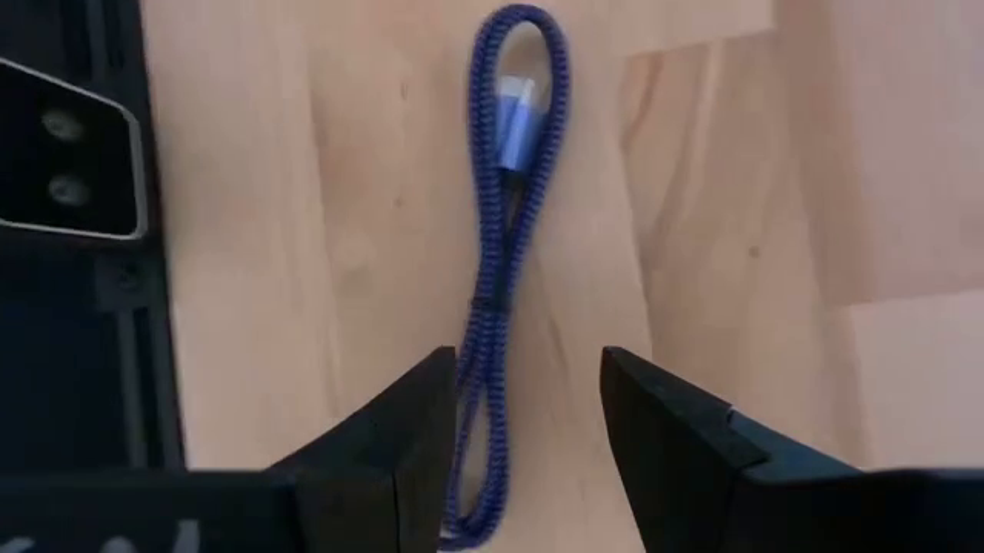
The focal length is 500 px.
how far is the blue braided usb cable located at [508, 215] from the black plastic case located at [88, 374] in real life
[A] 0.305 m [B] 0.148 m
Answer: [B]
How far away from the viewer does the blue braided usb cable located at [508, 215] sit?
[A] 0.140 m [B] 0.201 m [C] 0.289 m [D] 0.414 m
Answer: [A]
